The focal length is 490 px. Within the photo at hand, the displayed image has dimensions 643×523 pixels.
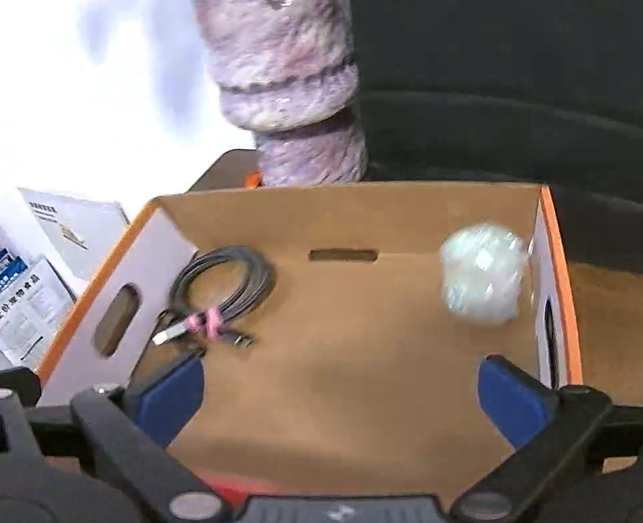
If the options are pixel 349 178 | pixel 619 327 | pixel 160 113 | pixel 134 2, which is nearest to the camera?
pixel 619 327

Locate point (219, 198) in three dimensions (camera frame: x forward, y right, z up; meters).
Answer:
(0.400, -0.085, 0.052)

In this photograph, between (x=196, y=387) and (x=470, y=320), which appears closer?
(x=196, y=387)

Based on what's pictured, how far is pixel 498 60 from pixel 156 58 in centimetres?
45.6

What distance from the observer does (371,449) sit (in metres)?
0.29

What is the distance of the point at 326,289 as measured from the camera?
0.39m

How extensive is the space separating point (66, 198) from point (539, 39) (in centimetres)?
96.3

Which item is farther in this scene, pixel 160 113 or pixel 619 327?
pixel 160 113

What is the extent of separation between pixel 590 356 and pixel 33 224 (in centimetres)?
132.5

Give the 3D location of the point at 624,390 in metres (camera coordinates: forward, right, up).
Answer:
(0.273, 0.198, -0.087)

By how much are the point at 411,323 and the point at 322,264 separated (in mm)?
98

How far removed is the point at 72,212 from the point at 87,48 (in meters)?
0.46

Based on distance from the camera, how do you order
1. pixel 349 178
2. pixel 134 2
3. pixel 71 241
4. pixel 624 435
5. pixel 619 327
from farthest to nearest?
pixel 71 241
pixel 134 2
pixel 349 178
pixel 619 327
pixel 624 435

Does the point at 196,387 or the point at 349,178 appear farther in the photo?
the point at 349,178

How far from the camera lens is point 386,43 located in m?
0.32

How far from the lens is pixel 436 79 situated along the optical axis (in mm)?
324

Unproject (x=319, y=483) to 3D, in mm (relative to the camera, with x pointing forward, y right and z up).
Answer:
(279, -2, -135)

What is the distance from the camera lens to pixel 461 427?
28.5 centimetres

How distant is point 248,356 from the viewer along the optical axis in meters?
0.36

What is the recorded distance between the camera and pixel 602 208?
1.050ft

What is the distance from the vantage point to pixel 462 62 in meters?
0.31

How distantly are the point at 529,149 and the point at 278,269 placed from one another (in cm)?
22.4

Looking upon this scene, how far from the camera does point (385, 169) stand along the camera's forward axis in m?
0.39
